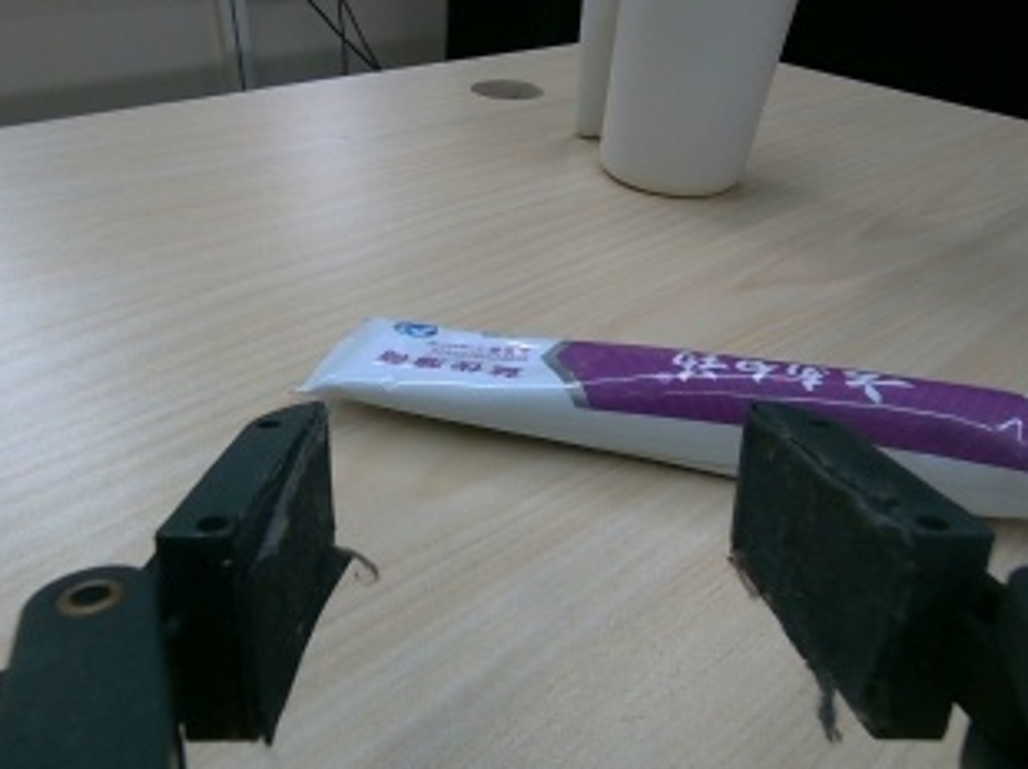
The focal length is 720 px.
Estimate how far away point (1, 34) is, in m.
1.243
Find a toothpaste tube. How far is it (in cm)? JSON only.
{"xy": [1026, 455], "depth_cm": 15.7}
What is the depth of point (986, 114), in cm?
46.5
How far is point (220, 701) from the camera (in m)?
0.070
